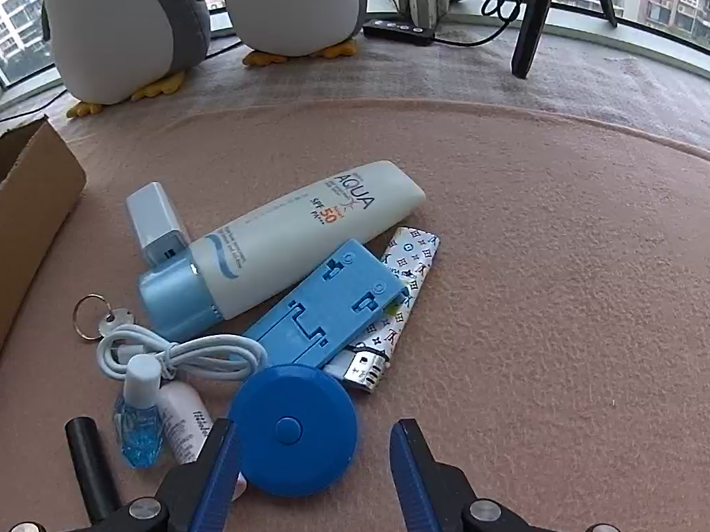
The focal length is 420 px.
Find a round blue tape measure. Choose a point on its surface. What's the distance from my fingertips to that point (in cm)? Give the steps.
Where the fingertips would meet: at (317, 437), depth ≈ 12.9 cm
Round blue tape measure: at (295, 418), depth ≈ 14.7 cm
Ahead = object depth − fingertip depth = 14.7 − 12.9 = 1.8 cm
Right of the fingertips ≈ -0.8 cm
Down from the fingertips ≈ -0.2 cm
Distance = √(ahead² + right² + down²) = √(1.8² + (-0.8)² + (-0.2)²) = 2.0 cm
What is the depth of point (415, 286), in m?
0.176
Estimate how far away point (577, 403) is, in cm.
14.7
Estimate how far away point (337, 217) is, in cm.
18.4
